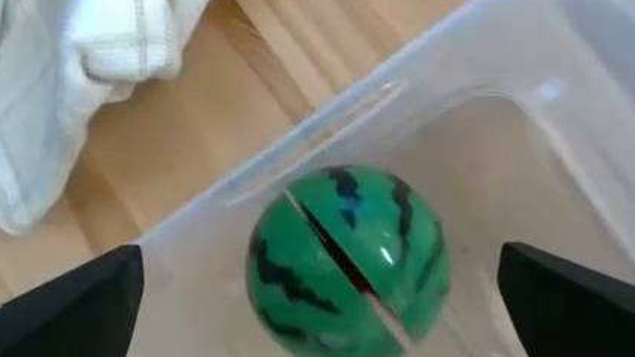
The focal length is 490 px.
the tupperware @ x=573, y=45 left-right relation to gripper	right
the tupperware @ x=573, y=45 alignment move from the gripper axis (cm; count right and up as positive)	9, 4
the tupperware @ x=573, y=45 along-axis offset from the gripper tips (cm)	7
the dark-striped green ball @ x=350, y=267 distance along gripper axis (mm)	14
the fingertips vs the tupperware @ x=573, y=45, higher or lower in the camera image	lower
